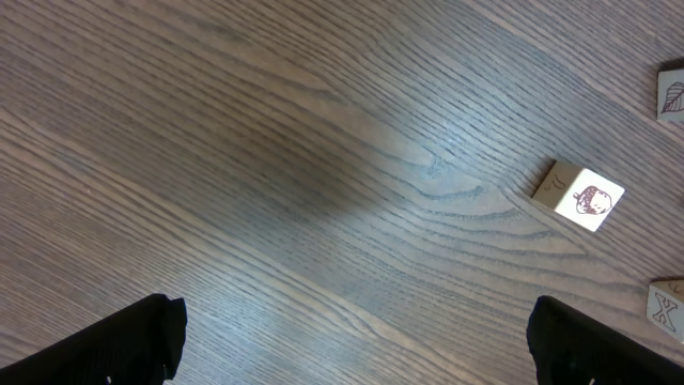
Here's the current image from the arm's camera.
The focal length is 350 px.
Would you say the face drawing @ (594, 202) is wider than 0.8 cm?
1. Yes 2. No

1.

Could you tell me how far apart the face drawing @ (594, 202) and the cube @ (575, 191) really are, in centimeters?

1.4 cm

